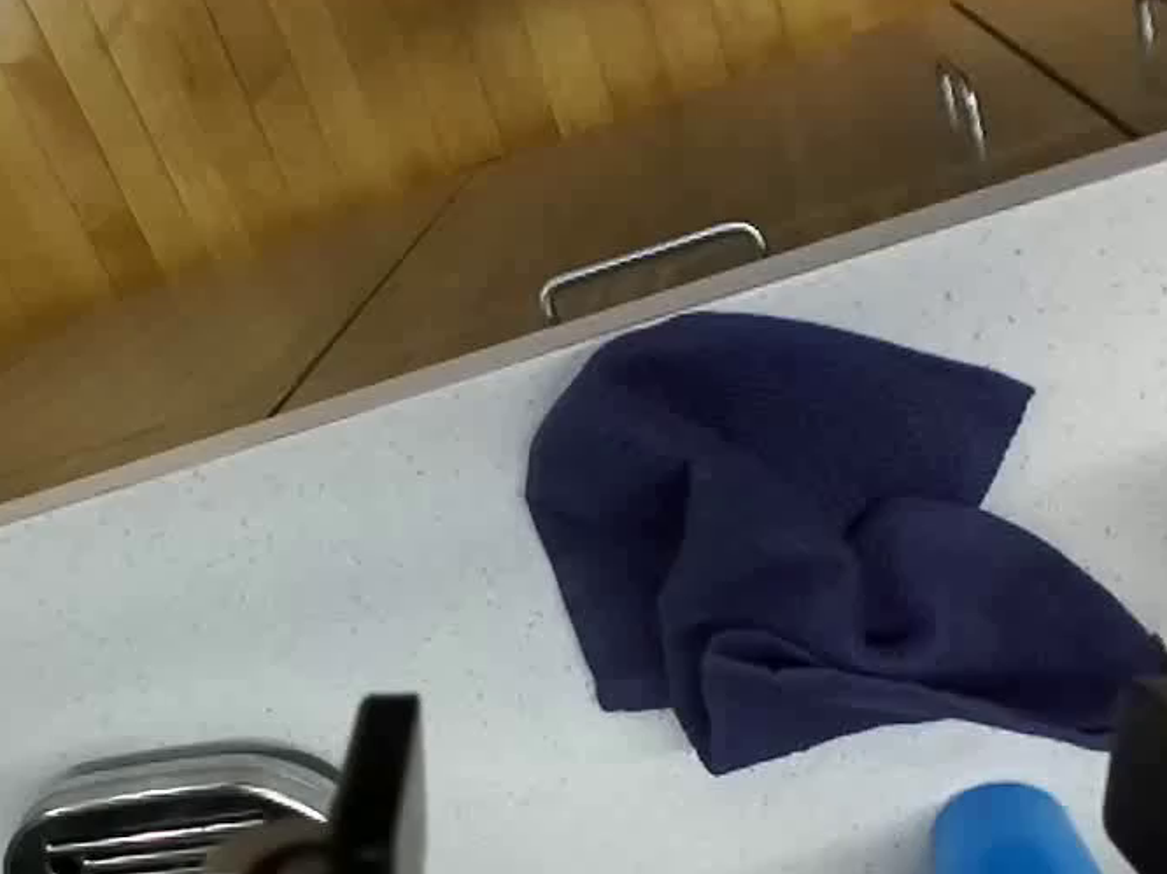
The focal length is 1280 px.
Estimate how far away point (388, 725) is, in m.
0.15
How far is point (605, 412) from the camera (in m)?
0.47
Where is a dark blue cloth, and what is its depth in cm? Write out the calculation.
Pixel: (806, 603)
Endpoints: (834, 330), (860, 730)
Apparent size = √((860 - 834)² + (730 - 330)²) = 401 px
True size ≈ 14.9 cm
Distance from the camera = focal length × true size / apparent size = 1280 × 14.9 / 401 = 47.6 cm
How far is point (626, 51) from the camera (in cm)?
108.2
